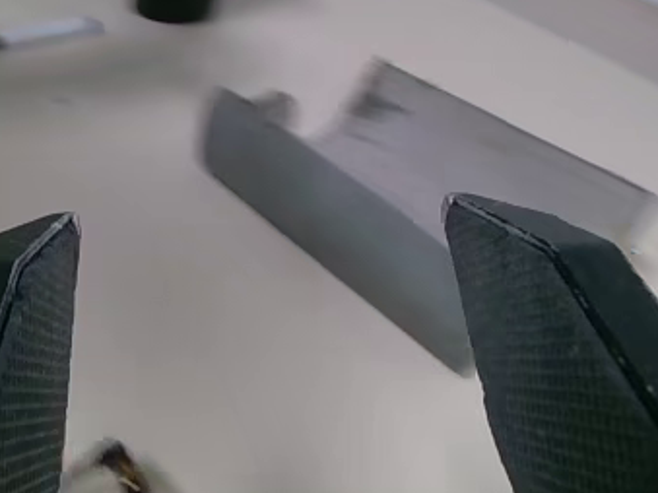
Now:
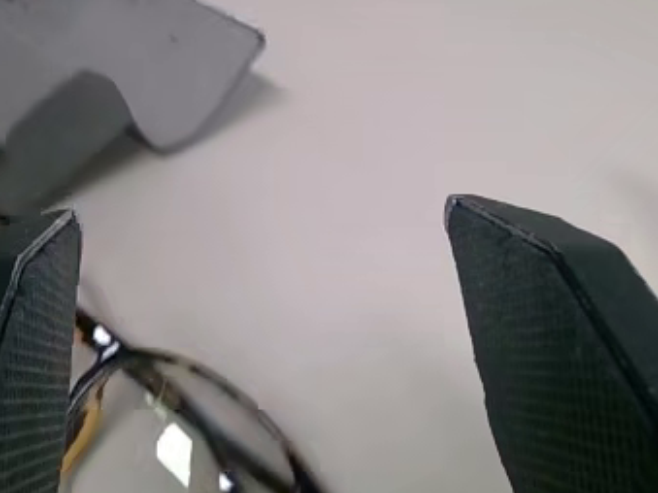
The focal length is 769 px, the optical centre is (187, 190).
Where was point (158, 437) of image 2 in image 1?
out of view
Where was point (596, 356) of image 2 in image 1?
on the gripper
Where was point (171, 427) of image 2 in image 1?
out of view
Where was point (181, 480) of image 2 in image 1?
out of view
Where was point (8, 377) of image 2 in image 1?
on the gripper
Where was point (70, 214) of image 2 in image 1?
on the gripper
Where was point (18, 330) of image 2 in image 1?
on the gripper
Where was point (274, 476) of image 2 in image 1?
out of view
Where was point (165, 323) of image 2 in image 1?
out of view
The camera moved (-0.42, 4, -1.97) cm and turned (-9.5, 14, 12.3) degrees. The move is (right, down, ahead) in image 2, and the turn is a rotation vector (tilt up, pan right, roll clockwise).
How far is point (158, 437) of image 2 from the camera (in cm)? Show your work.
Same point in image 1: out of view, so can't triangulate
Depth: about 17.7 cm
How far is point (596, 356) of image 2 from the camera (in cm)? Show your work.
Same point in image 1: it moves with the camera, so can't triangulate
Depth: about 6.6 cm
